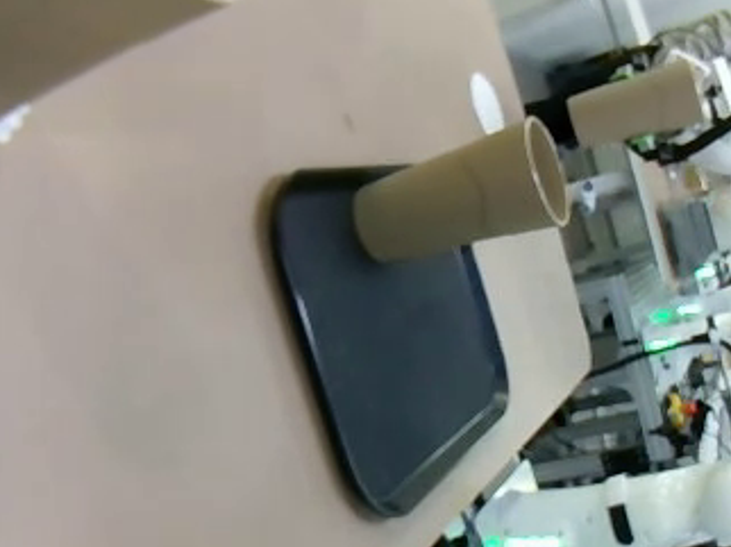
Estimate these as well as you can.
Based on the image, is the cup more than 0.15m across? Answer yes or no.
No.
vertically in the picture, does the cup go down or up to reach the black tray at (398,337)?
down
